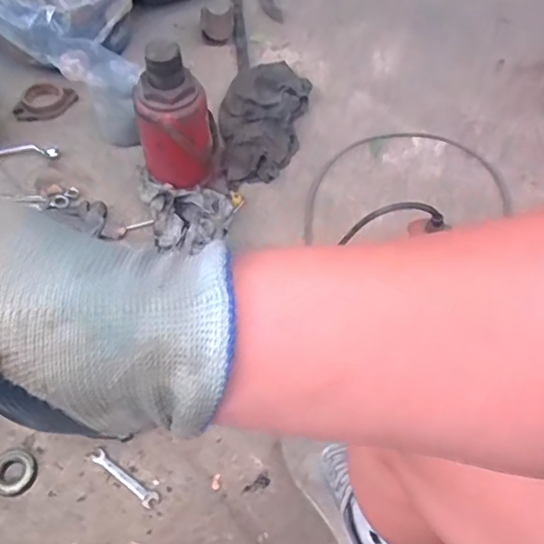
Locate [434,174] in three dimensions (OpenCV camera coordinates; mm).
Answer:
(325, -195, 1157)

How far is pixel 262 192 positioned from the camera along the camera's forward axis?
3.592ft

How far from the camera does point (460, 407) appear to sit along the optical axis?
0.200 metres

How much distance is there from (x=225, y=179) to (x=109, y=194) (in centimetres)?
21.6

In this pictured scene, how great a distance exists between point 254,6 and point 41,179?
75.7 centimetres

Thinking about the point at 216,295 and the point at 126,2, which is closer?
the point at 216,295

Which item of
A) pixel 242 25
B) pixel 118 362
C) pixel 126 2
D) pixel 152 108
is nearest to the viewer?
pixel 118 362

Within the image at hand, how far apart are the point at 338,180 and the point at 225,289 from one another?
0.956m

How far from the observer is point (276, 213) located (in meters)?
1.057

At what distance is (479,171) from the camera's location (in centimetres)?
117.1

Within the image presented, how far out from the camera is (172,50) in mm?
880

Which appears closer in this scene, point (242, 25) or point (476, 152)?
point (476, 152)

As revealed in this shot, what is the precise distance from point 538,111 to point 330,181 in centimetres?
51.6

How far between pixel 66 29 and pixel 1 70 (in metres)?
0.334

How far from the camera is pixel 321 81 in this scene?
1.323 meters

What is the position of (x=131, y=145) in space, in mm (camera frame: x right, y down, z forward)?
(-274, -248, 1135)

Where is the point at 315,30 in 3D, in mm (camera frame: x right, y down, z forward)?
(110, -609, 1461)

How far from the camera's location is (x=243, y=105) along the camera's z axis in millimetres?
1208

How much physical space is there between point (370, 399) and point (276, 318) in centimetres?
4.6

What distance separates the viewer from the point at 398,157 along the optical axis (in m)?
1.177

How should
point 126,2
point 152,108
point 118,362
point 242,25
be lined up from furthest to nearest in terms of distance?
1. point 242,25
2. point 126,2
3. point 152,108
4. point 118,362

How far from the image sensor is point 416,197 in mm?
1134

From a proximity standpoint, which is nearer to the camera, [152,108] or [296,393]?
[296,393]
